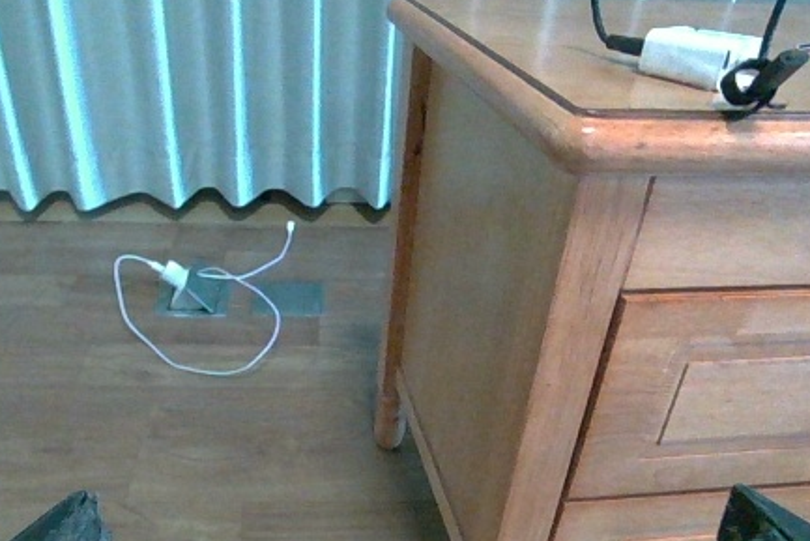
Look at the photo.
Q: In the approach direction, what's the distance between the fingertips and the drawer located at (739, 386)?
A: 30.6 centimeters
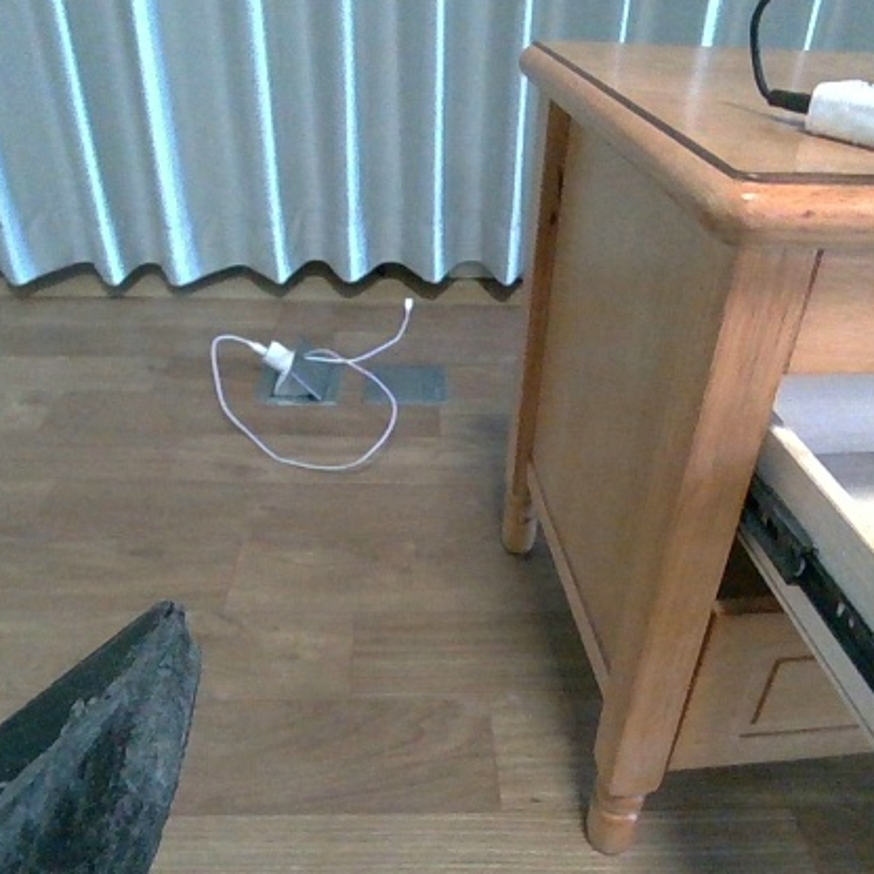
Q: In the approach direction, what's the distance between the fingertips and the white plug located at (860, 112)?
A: 33.0 centimeters
